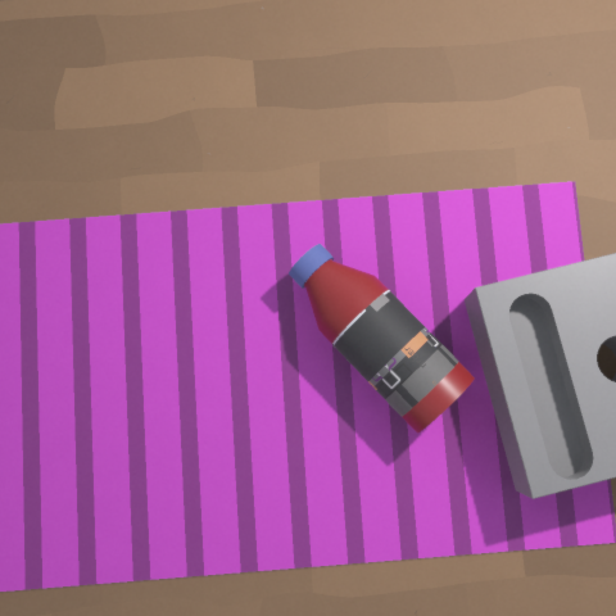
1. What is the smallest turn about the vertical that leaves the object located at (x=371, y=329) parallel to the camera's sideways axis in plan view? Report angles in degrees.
47
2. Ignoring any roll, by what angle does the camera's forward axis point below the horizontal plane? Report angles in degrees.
81
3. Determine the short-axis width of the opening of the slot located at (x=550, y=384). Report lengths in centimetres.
2.8
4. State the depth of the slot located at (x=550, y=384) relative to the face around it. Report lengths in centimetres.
2.0
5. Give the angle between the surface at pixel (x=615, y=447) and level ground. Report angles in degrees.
0
